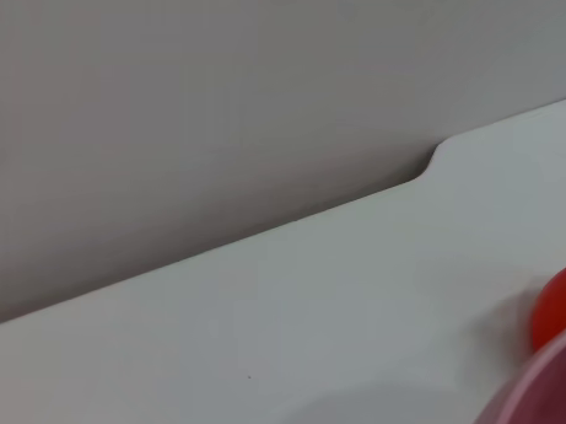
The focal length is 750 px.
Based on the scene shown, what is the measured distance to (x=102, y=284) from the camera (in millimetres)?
409

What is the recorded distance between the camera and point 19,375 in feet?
1.071

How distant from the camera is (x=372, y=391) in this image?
35.8cm

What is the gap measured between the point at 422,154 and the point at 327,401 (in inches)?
8.77

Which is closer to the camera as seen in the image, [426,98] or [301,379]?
[301,379]

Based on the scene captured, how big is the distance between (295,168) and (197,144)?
8.3 cm

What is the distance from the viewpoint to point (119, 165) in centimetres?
35.3

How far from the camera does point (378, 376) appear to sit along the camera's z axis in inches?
14.35

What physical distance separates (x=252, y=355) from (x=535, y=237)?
0.668ft

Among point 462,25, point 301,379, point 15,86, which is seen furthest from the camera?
point 462,25

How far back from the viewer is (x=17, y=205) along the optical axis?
0.333m

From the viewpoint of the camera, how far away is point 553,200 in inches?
19.33

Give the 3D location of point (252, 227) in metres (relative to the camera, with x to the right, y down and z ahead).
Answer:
(-0.019, 0.010, 0.456)

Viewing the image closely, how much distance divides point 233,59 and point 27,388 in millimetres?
174

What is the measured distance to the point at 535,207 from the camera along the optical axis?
19.03 inches

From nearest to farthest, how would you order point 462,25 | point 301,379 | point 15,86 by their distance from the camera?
point 15,86, point 301,379, point 462,25

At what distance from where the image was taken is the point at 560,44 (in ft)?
1.702

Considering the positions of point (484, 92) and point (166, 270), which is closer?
point (166, 270)

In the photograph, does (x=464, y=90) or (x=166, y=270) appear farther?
(x=464, y=90)

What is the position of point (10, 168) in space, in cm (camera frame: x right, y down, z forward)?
(-11.6, -1.8, 31.6)

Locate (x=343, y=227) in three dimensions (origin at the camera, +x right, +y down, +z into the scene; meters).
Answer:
(0.035, 0.009, 0.436)

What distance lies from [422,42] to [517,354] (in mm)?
176

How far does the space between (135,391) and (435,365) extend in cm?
14.8
